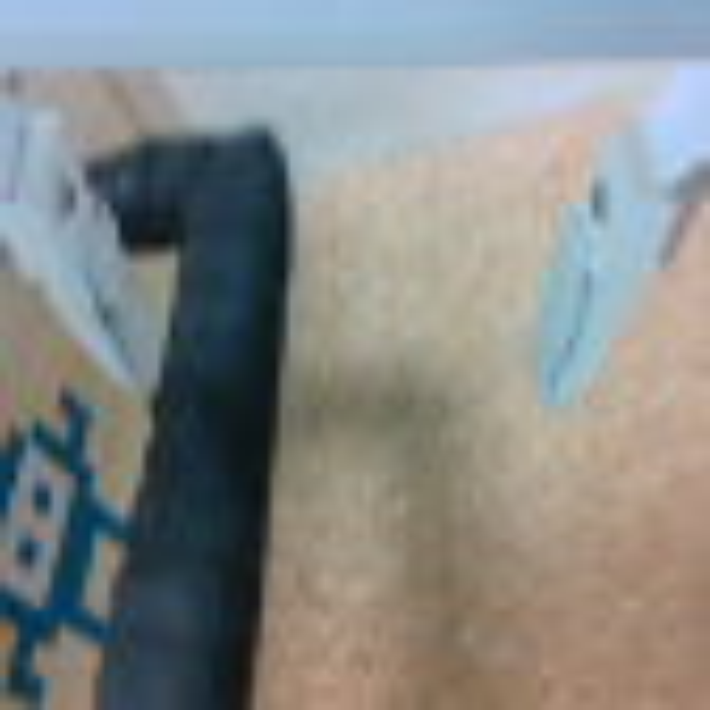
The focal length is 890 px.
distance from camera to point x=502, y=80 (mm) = 392
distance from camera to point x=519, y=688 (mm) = 278
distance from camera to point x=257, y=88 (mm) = 393
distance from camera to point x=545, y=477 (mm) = 314
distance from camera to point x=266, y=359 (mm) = 211
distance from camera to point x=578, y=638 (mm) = 281
